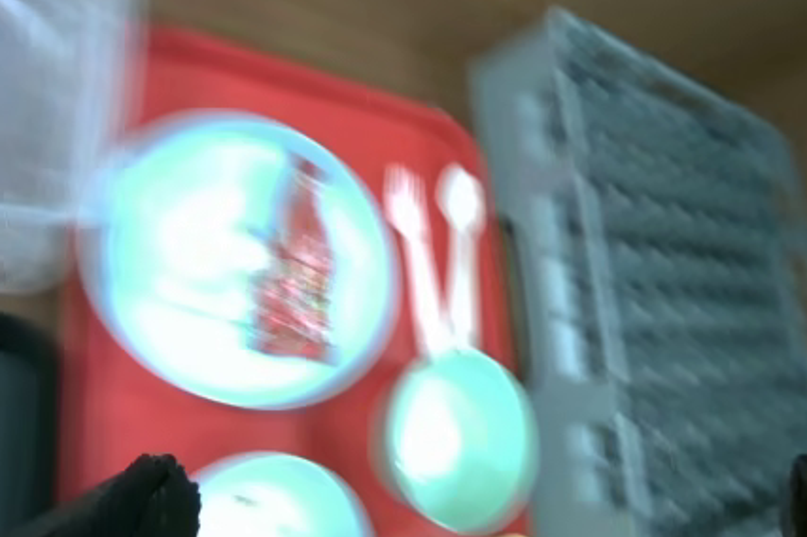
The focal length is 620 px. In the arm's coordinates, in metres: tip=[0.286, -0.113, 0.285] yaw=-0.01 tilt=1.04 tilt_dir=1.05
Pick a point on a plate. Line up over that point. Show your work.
Plate: at (188, 201)
Spot straight below the gripper: (105, 503)
Offset right in the image ≈ 0.007 m
Offset up in the image ≈ 0.173 m
Image right, in the arm's axes = (cos(yaw), sin(yaw)) = (cos(-0.01), sin(-0.01)) = (1.000, -0.010)
Image up, in the arm's axes = (-sin(yaw), cos(yaw)) = (0.010, 1.000)
Move = offset right × image right + offset up × image up = 0.007 × (1.000, -0.010) + 0.173 × (0.010, 1.000) = (0.009, 0.173) m
Target = tip + move = (0.286, -0.113) + (0.009, 0.173) = (0.295, 0.060) m
Distance to move = √(0.009² + 0.173²) = 0.173 m
Lined up before moving (within 0.02 m)? 0.173 ≥ 0.02, so no
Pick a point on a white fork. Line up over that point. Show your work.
White fork: at (405, 188)
Spot straight below the gripper: (105, 503)
Offset right in the image ≈ 0.158 m
Offset up in the image ≈ 0.240 m
Image right, in the arm's axes = (cos(yaw), sin(yaw)) = (cos(-0.01), sin(-0.01)) = (1.000, -0.010)
Image up, in the arm's axes = (-sin(yaw), cos(yaw)) = (0.010, 1.000)
Move = offset right × image right + offset up × image up = 0.158 × (1.000, -0.010) + 0.240 × (0.010, 1.000) = (0.160, 0.238) m
Target = tip + move = (0.286, -0.113) + (0.160, 0.238) = (0.446, 0.125) m
Distance to move = √(0.160² + 0.238²) = 0.287 m
Lined up before moving (within 0.02 m)? 0.287 ≥ 0.02, so no
